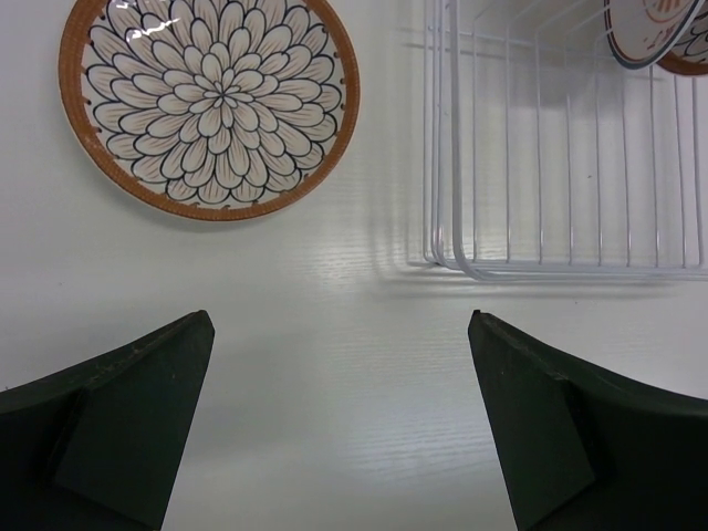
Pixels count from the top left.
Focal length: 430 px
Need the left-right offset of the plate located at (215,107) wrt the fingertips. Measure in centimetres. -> 10.0 left
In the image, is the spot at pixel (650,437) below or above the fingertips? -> below
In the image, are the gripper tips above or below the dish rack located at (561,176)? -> below
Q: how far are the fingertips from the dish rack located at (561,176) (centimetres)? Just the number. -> 33.0
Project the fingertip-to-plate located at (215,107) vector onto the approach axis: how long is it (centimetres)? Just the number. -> 22.2
